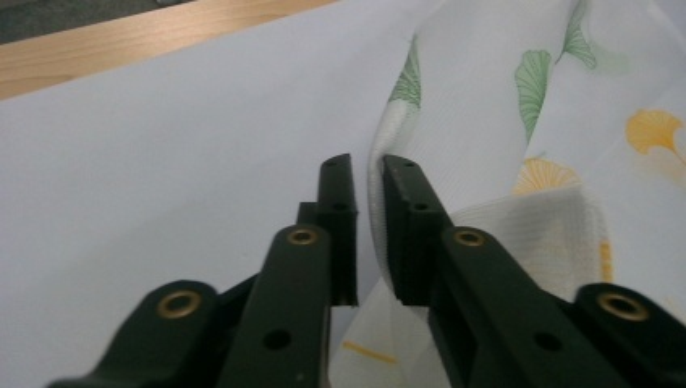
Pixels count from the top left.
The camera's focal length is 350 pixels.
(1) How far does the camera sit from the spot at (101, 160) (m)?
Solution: Depth: 0.153 m.
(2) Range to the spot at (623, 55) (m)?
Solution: Approximately 0.253 m.
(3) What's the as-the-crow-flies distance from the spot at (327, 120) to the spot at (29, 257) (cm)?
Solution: Straight line: 13.7 cm.
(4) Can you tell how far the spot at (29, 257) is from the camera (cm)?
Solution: The spot at (29, 257) sits about 13.0 cm away.
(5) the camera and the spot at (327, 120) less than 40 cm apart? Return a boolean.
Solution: True
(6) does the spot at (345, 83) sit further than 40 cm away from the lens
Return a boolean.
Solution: False
